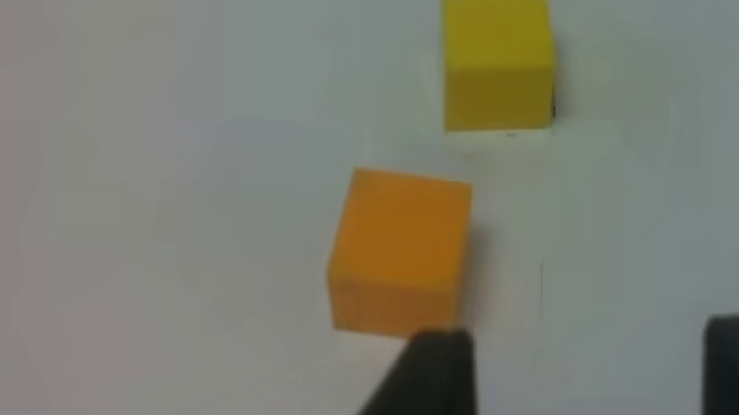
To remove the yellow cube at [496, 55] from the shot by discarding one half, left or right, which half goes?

right

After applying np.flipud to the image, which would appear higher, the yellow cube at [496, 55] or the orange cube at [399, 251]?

the orange cube

